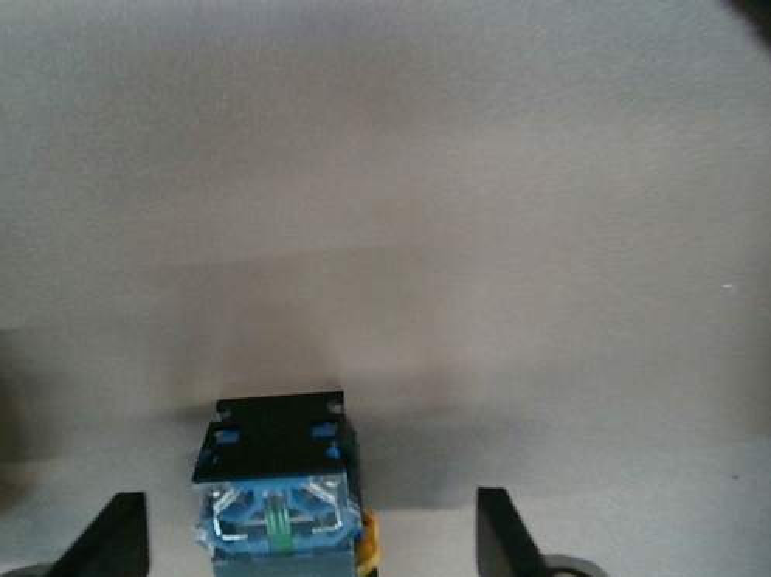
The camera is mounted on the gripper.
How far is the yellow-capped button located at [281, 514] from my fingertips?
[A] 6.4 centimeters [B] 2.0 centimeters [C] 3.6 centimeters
C
